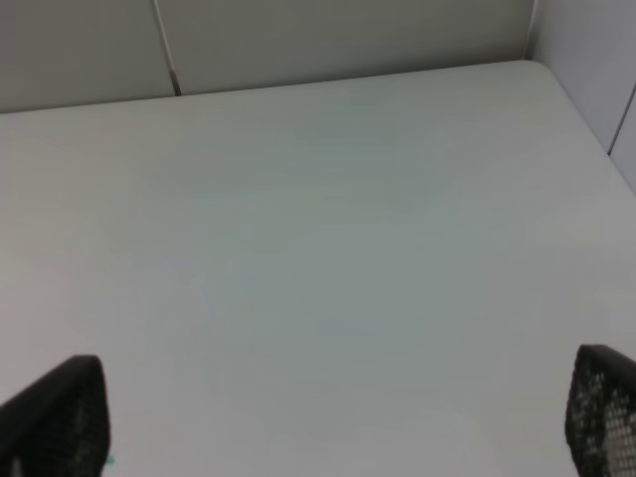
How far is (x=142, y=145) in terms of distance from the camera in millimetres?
610

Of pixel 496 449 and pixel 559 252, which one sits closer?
pixel 496 449

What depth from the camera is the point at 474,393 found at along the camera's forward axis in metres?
0.406

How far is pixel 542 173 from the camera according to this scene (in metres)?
0.557

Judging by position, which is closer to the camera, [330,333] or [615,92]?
[330,333]

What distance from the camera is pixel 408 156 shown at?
580mm

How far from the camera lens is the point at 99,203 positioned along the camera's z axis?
55.3 cm

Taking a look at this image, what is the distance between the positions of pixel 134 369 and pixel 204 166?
22.3cm

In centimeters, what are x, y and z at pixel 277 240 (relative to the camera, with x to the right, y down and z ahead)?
(-3.6, 0.0, 51.0)

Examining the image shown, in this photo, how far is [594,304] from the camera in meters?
0.453

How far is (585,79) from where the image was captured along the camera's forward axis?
607mm

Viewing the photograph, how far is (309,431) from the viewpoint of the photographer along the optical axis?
392 mm

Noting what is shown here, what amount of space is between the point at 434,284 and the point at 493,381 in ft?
0.294

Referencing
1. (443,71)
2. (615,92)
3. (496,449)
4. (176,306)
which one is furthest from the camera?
(443,71)

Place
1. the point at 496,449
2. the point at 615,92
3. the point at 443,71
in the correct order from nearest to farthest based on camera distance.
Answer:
1. the point at 496,449
2. the point at 615,92
3. the point at 443,71

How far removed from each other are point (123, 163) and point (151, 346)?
22.4cm

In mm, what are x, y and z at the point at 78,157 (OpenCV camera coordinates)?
(-239, -82, 601)

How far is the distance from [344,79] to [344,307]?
0.340 metres

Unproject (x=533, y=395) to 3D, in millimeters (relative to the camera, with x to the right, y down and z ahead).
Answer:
(141, 102, 404)

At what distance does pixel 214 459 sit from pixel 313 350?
100mm

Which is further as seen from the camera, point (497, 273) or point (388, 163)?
point (388, 163)

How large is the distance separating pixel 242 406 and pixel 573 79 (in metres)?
0.474

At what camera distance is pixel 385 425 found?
1.289 ft
